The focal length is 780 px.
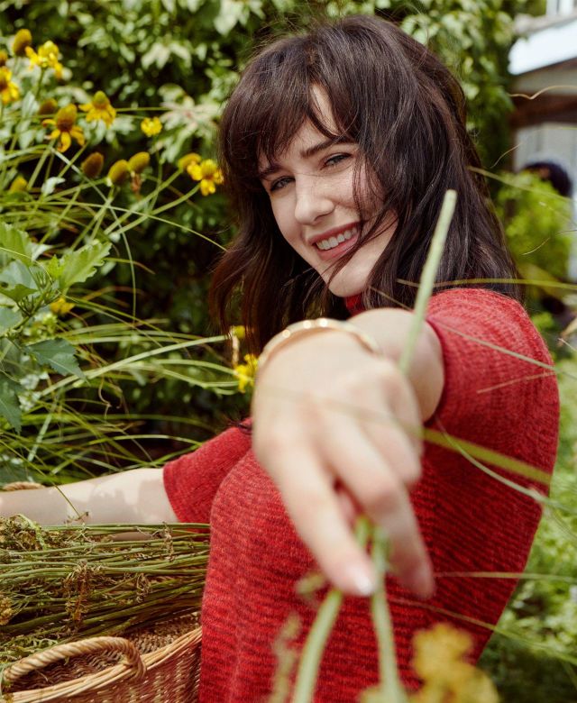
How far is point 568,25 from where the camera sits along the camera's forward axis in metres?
5.41

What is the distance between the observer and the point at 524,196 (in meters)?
4.55

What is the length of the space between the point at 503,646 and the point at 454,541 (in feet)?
6.20

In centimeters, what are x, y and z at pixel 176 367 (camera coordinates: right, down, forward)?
(-32, 4, 221)

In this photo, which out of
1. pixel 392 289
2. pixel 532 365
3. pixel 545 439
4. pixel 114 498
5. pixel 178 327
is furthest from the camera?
pixel 178 327

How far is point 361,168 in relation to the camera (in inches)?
40.8

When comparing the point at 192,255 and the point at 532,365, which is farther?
the point at 192,255

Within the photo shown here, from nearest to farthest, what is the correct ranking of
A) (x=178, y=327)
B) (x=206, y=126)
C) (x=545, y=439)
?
(x=545, y=439), (x=206, y=126), (x=178, y=327)

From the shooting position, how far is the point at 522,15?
12.7ft

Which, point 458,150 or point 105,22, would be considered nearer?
point 458,150

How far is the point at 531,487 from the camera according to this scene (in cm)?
76

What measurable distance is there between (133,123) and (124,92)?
13 cm

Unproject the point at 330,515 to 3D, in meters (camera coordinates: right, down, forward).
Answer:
(0.02, 0.06, 0.29)

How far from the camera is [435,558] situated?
79 centimetres

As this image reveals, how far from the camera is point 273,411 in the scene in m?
0.32

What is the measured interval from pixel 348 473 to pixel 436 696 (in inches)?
3.4

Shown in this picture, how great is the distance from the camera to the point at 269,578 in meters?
0.88

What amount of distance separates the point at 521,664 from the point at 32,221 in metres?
1.92

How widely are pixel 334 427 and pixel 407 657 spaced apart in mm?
584

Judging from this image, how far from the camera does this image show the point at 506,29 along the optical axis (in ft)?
10.3

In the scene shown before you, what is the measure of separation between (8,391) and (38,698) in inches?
15.6

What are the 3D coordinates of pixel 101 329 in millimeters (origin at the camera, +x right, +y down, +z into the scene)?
(-427, -50, 1786)

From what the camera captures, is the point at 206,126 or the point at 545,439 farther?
the point at 206,126
